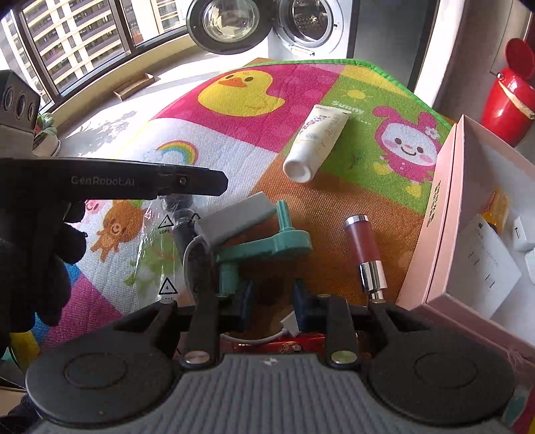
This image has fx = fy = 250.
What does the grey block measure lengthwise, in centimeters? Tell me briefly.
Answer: Around 5.8 cm long.
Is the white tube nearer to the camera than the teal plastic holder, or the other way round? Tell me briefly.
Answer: The teal plastic holder is closer.
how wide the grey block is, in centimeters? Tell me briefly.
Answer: I'd say 2.2 cm.
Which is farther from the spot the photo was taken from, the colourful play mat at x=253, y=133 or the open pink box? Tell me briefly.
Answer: Probably the colourful play mat.
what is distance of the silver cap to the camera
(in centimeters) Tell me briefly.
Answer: Maybe 15.9 cm.
